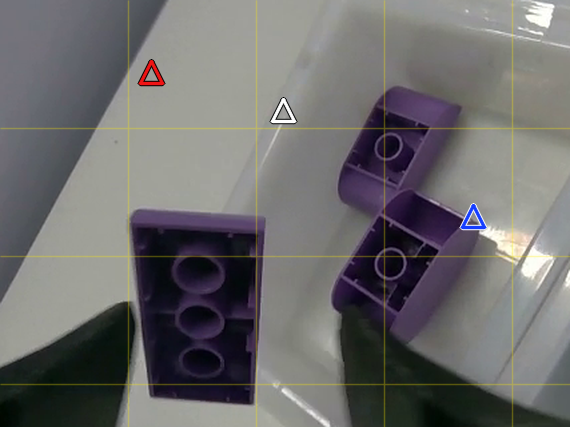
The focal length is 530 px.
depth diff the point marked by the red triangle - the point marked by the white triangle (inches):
6.3
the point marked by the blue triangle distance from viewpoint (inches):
9.3
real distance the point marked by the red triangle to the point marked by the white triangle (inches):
7.6
